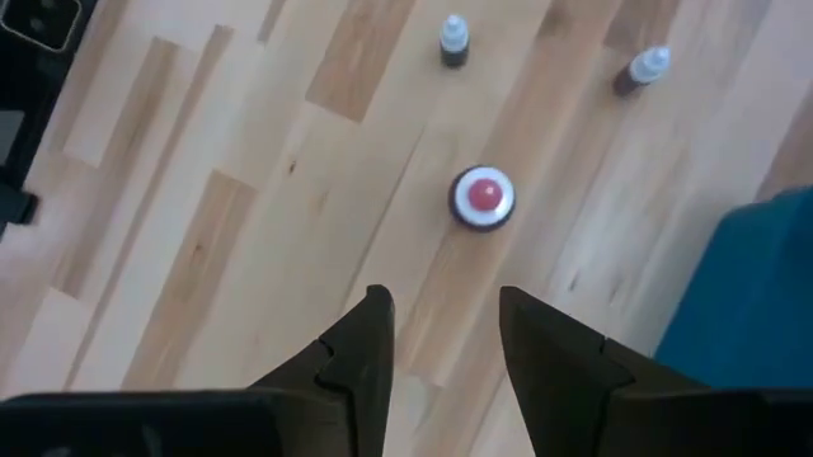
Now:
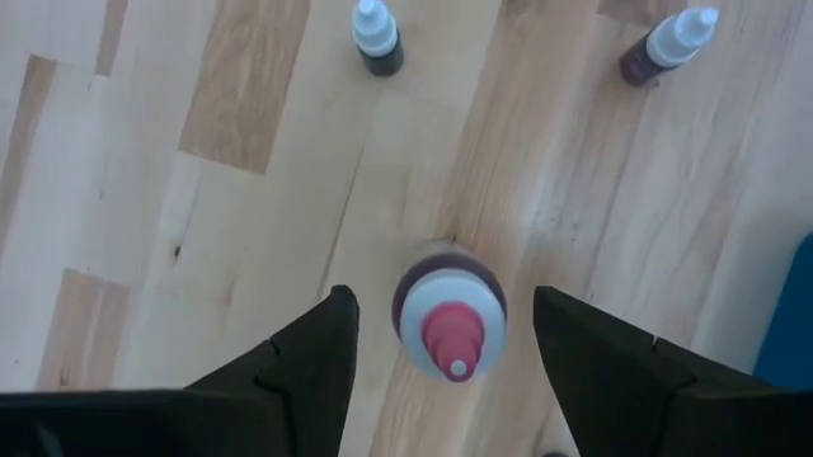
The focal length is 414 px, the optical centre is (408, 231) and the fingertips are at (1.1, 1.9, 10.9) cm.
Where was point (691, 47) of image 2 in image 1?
[656, 71]
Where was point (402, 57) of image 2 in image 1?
[467, 57]
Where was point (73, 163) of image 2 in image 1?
[231, 98]
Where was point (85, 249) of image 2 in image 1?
[229, 157]
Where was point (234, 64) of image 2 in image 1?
[351, 47]
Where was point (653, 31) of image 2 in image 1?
[633, 59]
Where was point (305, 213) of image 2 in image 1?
[383, 156]
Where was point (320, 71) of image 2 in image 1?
[410, 59]
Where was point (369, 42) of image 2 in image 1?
[450, 42]
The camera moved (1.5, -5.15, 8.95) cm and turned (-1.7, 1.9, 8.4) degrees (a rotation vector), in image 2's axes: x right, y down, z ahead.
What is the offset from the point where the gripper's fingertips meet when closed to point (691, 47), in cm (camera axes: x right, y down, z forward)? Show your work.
In image 1: (656, 71)
Lens distortion: small
Without the rotation = (656, 71) rotated by (1.7, -1.9, -8.4) degrees = (614, 26)
Disparity in x = 614 - 691 = -77 px
Pixels from centre = 614 - 408 = 206 px
Depth = (focal length * move right - pixels from centre * move ahead) / disparity = (414 * 1.5 - 206 * 8.95) / (-77) = (621 - 1843.7) / (-77) = -1222.7 / (-77) = 15.9 cm
Right of the camera: about 11.1 cm
Down from the camera: about -7.1 cm
Offset = (right, down, depth) - fingertips = (11.1, -7.1, 15.9) - (1.1, 1.9, 10.9) = (10.0, -9.0, 5.0) cm
Is that point where the fingertips would close? no
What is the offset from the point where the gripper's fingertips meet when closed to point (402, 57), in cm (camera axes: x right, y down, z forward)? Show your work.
In image 1: (467, 57)
Lens distortion: small
Without the rotation = (467, 57) rotated by (1.7, -1.9, -8.4) degrees = (427, 37)
Disparity in x = 427 - 402 = 25 px
Pixels from centre = 427 - 408 = 19 px
Depth = (focal length * move right - pixels from centre * move ahead) / disparity = (414 * 1.5 - 19 * 8.95) / 25 = (621 - 170.05) / 25 = 450.95 / 25 = 18.0 cm
Right of the camera = (x - centre x) * depth / focal length = (402 - 408) * 18.0 / 414 = -0.3 cm
Down from the camera = (y - centre y) * depth / focal length = (57 - 231) * 18.0 / 414 = -7.6 cm
Offset = (right, down, depth) - fingertips = (-0.3, -7.6, 18.0) - (1.1, 1.9, 10.9) = (-1.4, -9.5, 7.1) cm
Is that point where the fingertips would close? no
